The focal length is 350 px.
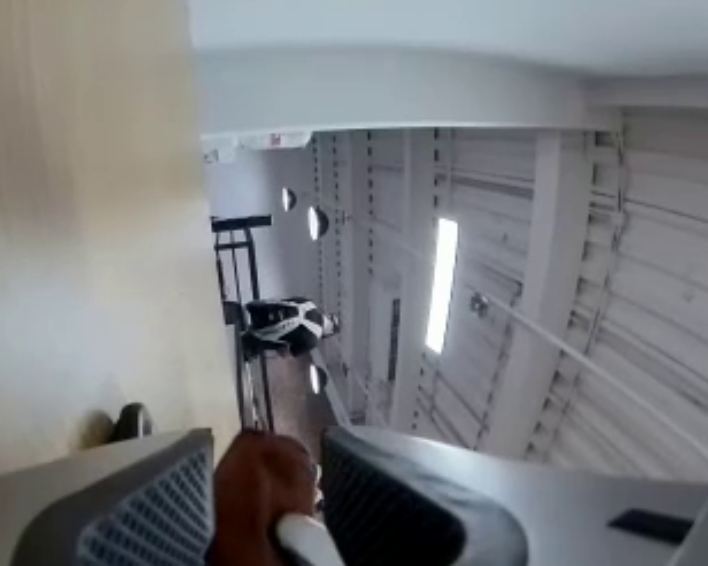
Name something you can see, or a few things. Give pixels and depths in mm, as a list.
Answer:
- brown cloth (258, 516): 183 mm

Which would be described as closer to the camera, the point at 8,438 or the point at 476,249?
the point at 8,438

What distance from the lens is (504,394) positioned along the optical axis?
2724mm

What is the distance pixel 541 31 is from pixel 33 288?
1.272 metres

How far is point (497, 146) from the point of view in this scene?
2685 mm

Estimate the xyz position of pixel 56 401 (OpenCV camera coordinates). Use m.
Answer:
(-0.085, 0.038, 0.075)

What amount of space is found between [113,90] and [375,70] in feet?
4.073

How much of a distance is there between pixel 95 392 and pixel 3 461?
0.221 ft

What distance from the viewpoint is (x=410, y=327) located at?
3.881 meters

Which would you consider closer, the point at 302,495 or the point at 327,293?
the point at 302,495

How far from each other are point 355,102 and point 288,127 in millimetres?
266

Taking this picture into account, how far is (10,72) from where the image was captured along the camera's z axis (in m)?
0.053

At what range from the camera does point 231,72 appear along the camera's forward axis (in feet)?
3.242

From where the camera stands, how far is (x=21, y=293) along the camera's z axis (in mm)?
63

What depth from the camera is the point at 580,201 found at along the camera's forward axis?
2.055 m

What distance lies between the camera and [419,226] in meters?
3.645

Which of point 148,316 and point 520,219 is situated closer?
point 148,316

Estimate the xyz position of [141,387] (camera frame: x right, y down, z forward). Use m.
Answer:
(-0.112, 0.060, 0.161)
